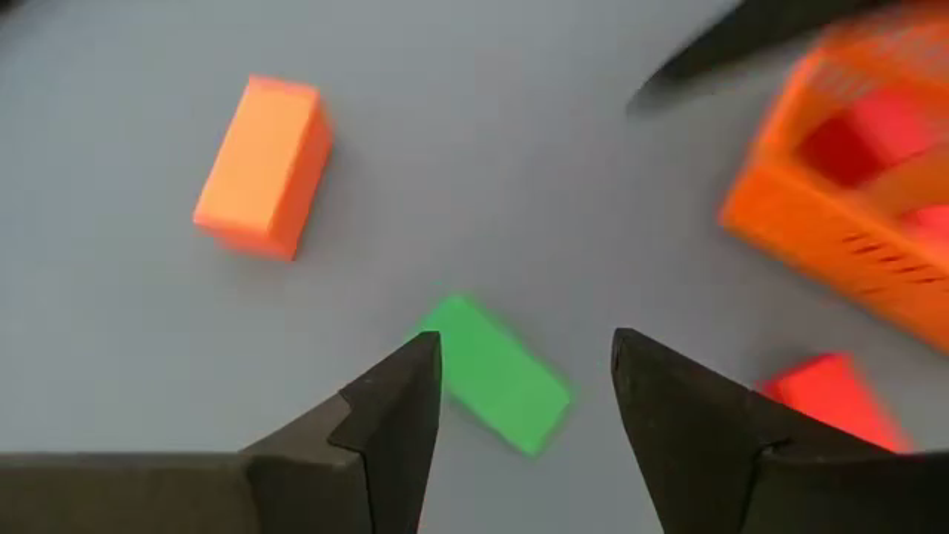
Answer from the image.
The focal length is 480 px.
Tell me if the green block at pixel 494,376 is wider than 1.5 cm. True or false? true
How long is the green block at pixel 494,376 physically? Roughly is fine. 6 cm
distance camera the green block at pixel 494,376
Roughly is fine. 17 cm
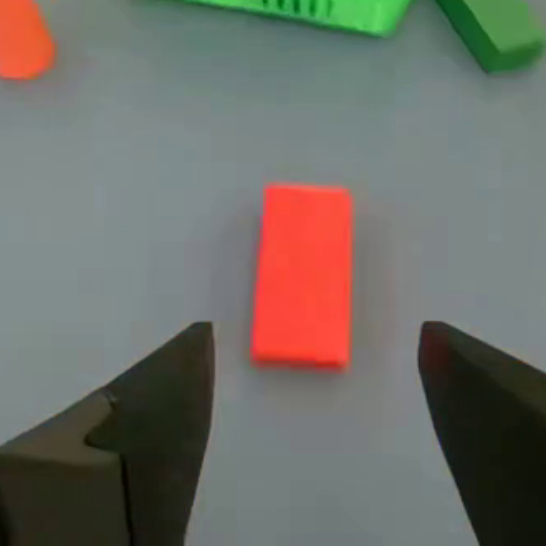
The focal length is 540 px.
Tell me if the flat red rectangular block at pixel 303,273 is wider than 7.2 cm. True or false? false
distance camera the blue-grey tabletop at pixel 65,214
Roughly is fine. 20 cm
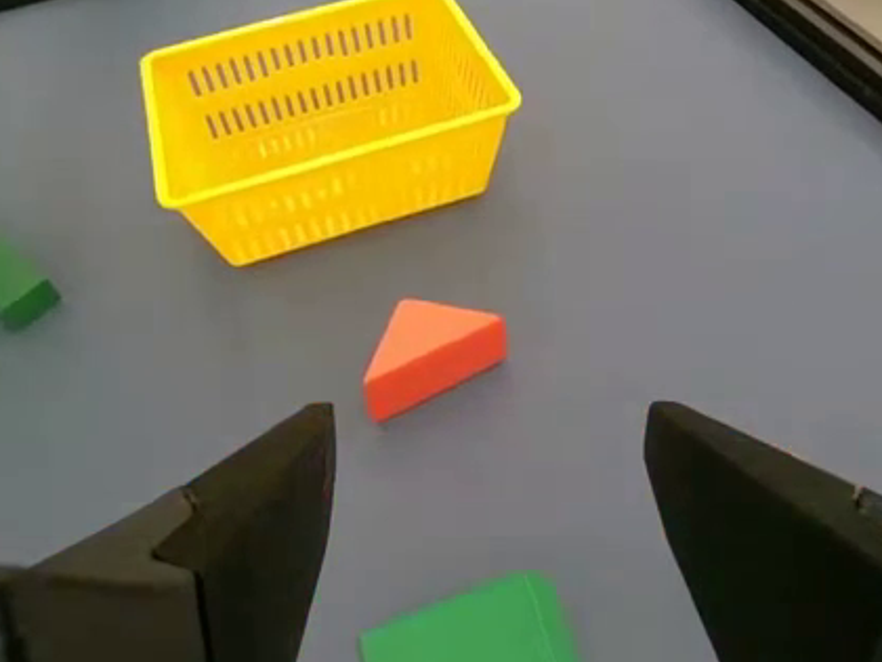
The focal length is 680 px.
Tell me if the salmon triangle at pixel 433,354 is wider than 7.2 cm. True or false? false
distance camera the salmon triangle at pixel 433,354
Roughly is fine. 25 cm
